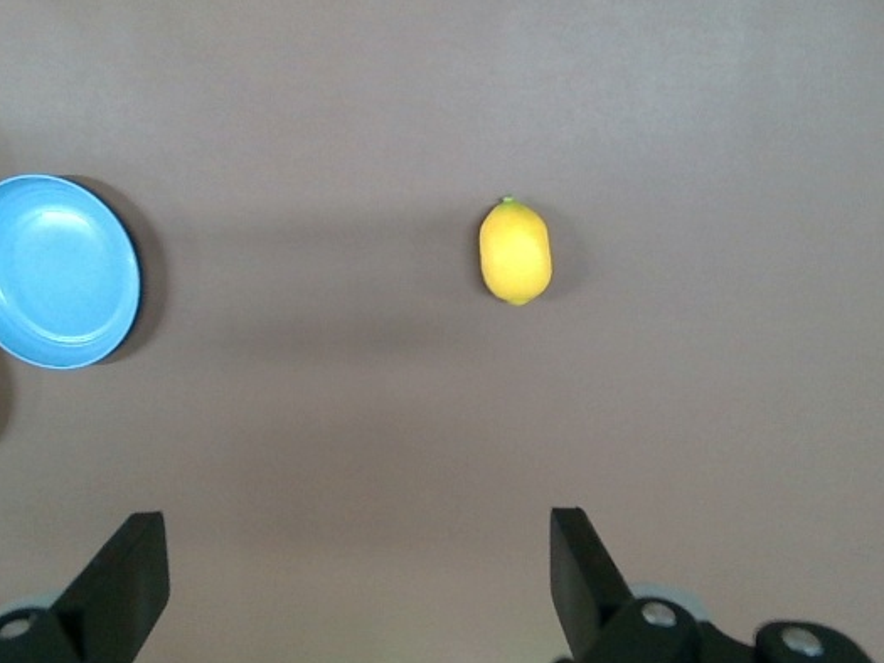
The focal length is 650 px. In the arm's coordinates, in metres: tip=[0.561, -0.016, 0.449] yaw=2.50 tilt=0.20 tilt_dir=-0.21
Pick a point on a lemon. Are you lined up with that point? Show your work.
Lemon: at (517, 258)
Where the gripper would land: (473, 251)
Error right in the picture ≈ 0.039 m
Error up in the picture ≈ 0.004 m
Picture right, in the arm's axes = (cos(yaw), sin(yaw)) = (cos(2.50), sin(2.50)) = (-0.801, 0.598)
Picture up, in the arm's axes = (-sin(yaw), cos(yaw)) = (-0.598, -0.801)
Move = error right * picture right + error up * picture up = 0.039 * (-0.801, 0.598) + 0.004 * (-0.598, -0.801) = (-0.034, 0.020) m
Goal = tip + move = (0.561, -0.016) + (-0.034, 0.020) = (0.527, 0.004) m
Distance to move = sqrt((-0.034)^2 + 0.020^2) = 0.039 m
Lined up (within 0.02 m)? 0.039 >= 0.02, so no
